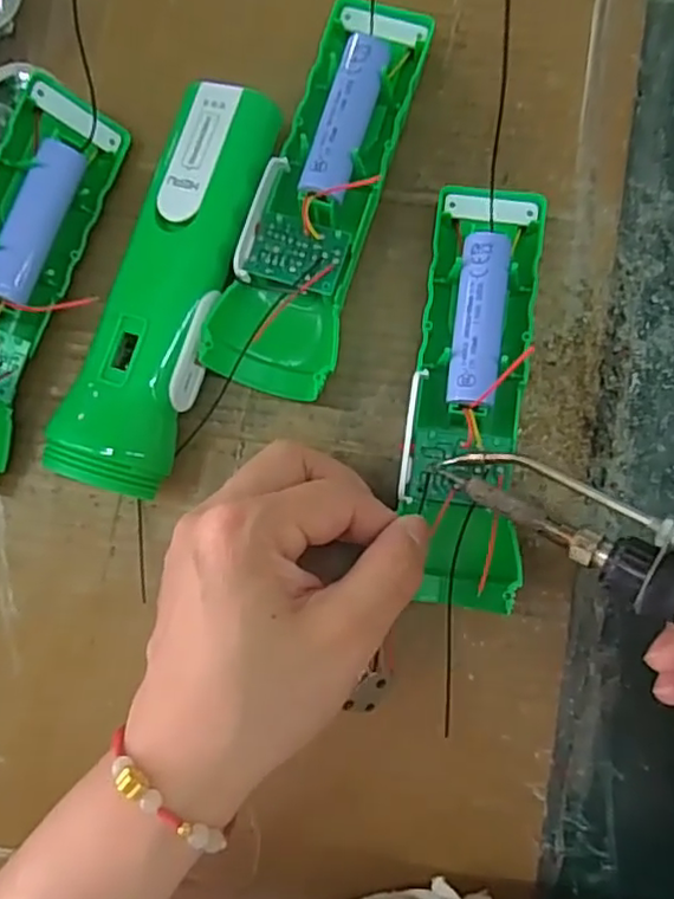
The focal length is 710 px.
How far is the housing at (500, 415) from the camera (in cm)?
26.0
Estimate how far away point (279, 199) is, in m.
0.260
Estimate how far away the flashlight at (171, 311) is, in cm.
27.6
